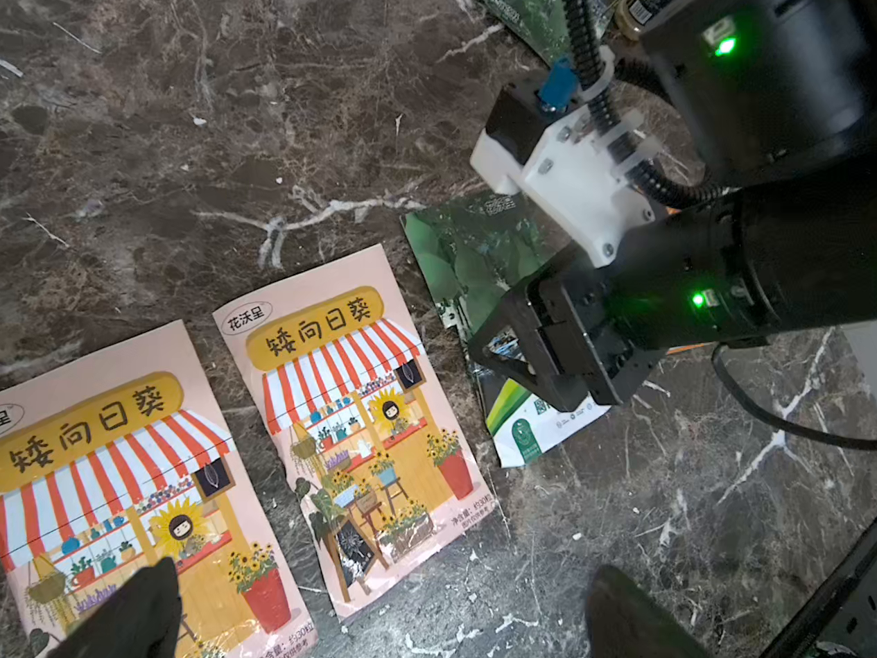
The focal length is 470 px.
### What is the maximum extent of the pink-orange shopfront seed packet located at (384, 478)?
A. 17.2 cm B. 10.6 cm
A

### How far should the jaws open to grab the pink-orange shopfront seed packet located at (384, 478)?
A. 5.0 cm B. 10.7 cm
B

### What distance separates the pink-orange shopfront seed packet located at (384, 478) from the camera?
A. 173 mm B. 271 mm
B

